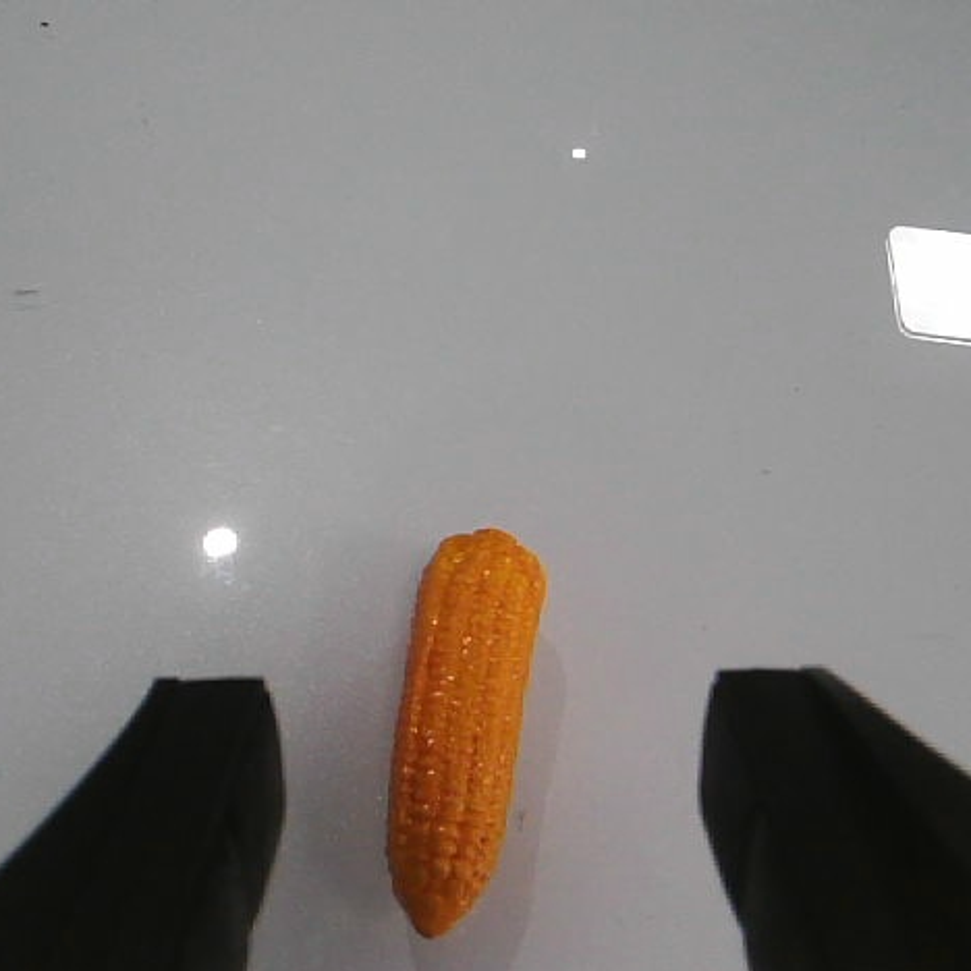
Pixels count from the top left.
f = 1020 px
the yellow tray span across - Not in the image.
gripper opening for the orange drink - Not in frame.
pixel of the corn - x=467, y=727
